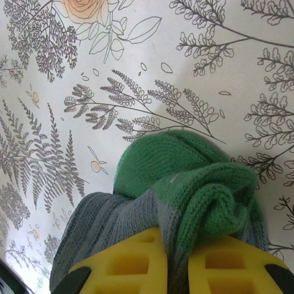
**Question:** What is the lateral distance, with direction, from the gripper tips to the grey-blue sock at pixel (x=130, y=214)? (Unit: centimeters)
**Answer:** 1.9 centimeters left.

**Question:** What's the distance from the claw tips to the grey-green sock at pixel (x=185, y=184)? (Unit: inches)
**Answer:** Roughly 1.2 inches.

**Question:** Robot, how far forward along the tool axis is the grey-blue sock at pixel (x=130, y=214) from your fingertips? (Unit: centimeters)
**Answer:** Roughly 0.8 centimeters.

